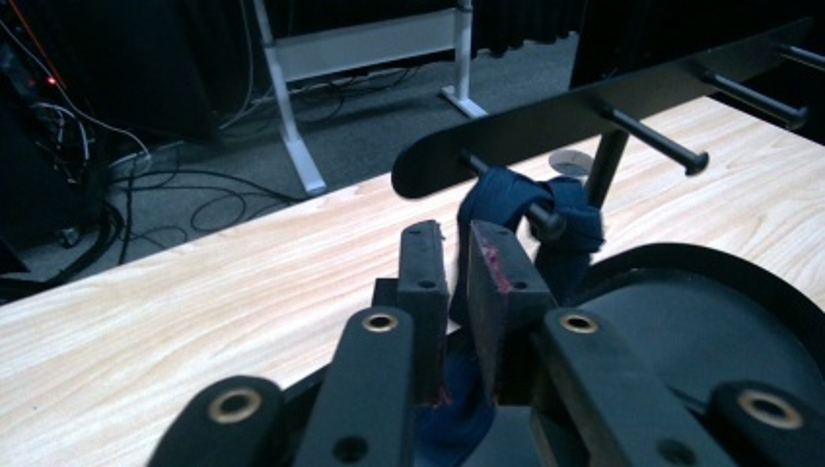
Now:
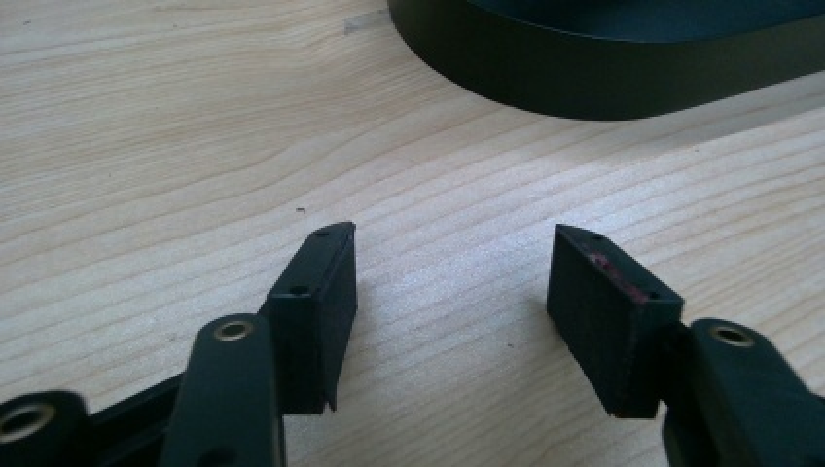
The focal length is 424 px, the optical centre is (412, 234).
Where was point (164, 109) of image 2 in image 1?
out of view
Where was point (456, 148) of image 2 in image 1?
out of view
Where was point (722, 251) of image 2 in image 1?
out of view
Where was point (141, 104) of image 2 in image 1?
out of view
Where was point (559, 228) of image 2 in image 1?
on the gripper
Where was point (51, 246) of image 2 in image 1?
out of view
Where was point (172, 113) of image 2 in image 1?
out of view
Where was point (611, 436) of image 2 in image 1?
out of view
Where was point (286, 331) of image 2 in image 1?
on the gripper
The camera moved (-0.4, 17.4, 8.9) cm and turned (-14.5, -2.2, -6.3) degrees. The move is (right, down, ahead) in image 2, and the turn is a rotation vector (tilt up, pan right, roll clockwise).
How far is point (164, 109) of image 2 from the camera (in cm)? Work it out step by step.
Match in image 1: out of view, so can't triangulate
Depth by eye ≈ 14.4 cm
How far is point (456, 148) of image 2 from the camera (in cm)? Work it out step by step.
Match in image 1: out of view, so can't triangulate
Depth by eye ≈ 13.5 cm
